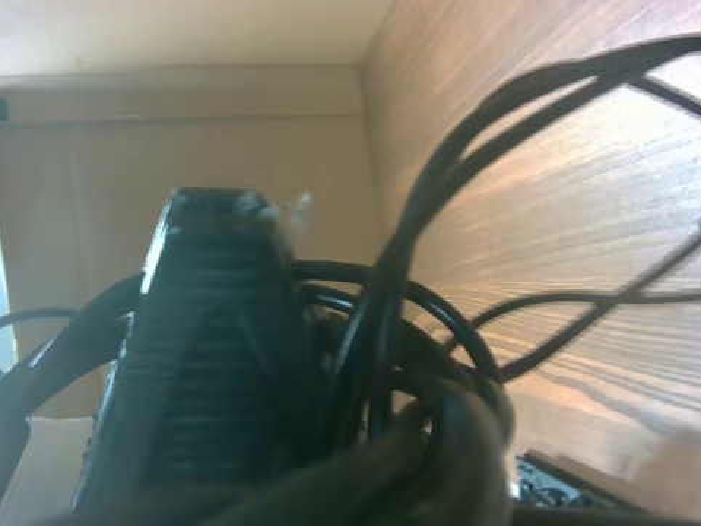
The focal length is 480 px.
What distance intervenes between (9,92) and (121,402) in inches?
41.19

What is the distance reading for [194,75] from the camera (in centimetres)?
93.8

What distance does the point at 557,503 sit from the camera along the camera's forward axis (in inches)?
21.28

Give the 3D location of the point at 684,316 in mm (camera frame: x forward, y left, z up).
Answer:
(402, -283, -45)

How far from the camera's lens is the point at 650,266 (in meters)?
0.42

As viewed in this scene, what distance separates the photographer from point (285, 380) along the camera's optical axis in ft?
0.27

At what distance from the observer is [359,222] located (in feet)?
3.29

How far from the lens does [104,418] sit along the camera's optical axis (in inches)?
3.24

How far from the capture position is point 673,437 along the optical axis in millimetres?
427

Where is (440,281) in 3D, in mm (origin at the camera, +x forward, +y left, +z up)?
(815, -154, -31)

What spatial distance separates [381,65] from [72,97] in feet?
1.96

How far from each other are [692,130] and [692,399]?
0.22 m

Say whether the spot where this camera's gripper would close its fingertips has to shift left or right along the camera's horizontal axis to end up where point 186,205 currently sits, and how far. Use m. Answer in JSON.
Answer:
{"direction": "left", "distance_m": 0.024}

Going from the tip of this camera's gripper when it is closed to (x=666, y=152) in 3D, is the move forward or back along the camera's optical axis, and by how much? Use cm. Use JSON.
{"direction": "forward", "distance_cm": 30.1}

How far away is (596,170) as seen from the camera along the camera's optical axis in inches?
18.35

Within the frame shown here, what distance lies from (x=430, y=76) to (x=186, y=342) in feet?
2.49

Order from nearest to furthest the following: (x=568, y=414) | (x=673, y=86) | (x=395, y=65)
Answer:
(x=673, y=86) < (x=568, y=414) < (x=395, y=65)

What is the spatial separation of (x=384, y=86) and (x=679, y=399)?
71.6 cm

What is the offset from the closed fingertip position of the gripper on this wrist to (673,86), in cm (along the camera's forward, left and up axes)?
(28.8, -26.3, 17.7)

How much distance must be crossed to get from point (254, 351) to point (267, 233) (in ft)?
0.07

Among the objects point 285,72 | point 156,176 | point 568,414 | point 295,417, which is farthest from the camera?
point 285,72

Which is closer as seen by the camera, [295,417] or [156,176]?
[295,417]

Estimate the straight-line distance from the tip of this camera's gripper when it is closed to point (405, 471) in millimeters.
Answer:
26

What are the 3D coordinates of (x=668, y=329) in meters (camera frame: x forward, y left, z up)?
(0.417, -0.279, -0.058)

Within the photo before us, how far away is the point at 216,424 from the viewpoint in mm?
81

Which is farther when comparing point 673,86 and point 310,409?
point 673,86
